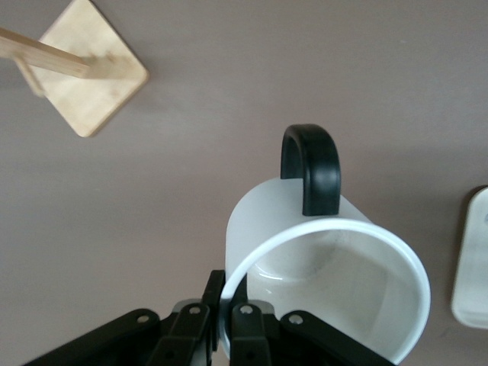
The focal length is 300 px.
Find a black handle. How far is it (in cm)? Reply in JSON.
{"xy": [313, 168], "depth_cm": 12.5}
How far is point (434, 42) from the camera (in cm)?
40.5
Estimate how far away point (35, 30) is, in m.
0.485
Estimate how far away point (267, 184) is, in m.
0.190
